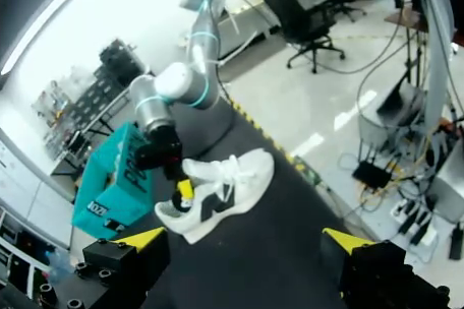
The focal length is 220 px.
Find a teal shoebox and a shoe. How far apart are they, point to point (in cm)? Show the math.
Teal shoebox: at (115, 192), depth: about 52.9 cm
Shoe: at (230, 185), depth: about 45.7 cm
Offset across the image: about 34.5 cm
Depth offset = 52.9 - 45.7 = 7.2 cm
Straight-line distance = sqrt(offset across the image^2 + depth offset^2) = sqrt(34.5^2 + 7.2^2) = 35.2 cm
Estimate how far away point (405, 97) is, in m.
0.938
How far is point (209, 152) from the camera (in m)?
0.672
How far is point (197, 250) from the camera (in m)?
0.454
